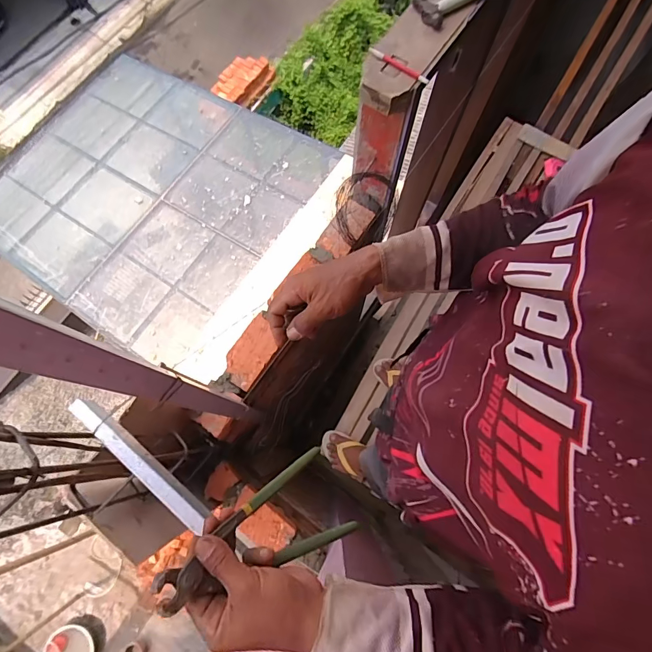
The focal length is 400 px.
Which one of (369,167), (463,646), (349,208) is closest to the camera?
(463,646)

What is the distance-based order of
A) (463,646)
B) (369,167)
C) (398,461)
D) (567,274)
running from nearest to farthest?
1. (567,274)
2. (463,646)
3. (398,461)
4. (369,167)

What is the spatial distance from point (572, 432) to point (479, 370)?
0.101m

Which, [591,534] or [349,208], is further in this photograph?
[349,208]

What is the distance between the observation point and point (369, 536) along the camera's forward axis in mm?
1602

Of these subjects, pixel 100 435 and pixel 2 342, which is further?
pixel 100 435

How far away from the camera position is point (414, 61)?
2.850ft

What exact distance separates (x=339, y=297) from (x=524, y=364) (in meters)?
0.227

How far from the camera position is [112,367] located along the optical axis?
38.9cm

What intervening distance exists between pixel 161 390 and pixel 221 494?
882 mm

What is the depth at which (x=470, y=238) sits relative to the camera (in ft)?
1.439

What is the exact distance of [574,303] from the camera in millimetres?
214

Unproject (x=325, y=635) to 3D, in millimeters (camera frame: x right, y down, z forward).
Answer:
(-1, 246, 336)

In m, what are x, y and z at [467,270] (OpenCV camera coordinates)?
(0.162, -0.065, 0.458)

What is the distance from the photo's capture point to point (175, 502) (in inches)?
18.90

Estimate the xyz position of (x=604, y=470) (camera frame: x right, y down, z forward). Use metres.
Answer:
(0.125, 0.064, 0.186)

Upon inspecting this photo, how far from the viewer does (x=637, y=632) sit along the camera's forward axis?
17.3 centimetres

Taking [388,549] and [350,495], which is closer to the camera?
[388,549]

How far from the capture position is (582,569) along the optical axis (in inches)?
7.53

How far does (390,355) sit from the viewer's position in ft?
4.987

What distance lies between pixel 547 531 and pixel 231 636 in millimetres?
273

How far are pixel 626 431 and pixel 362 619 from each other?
28.4 centimetres

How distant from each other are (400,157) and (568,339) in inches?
38.82
